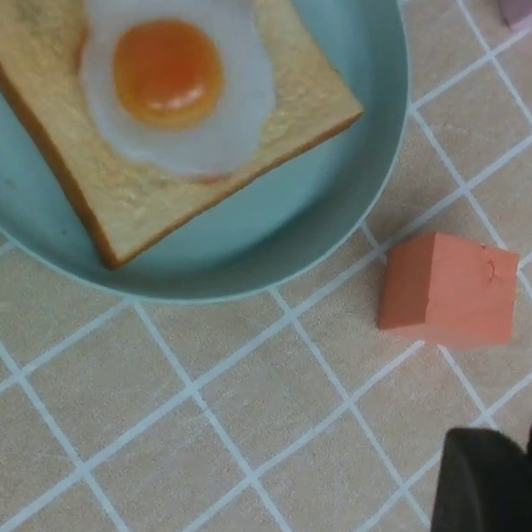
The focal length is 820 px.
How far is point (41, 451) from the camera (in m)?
0.282
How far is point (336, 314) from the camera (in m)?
0.319
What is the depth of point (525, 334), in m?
0.342
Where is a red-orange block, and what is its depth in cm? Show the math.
Pixel: (449, 287)
Opposite edges: (384, 280), (513, 303)
Size in the image = sqrt((513 - 384)^2 + (303 - 280)^2) = 131 px
Physical size: about 4.8 cm
Distance = focal length * physical size / size in the image = 820 * 4.8 / 131 = 30.0 cm
